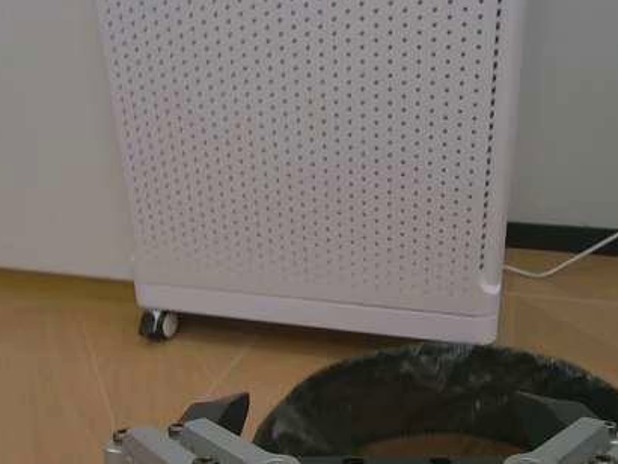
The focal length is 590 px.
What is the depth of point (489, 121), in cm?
70.0
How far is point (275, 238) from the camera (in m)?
0.83
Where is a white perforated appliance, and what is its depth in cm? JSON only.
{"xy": [312, 56], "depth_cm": 72.2}
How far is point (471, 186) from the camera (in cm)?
73.3
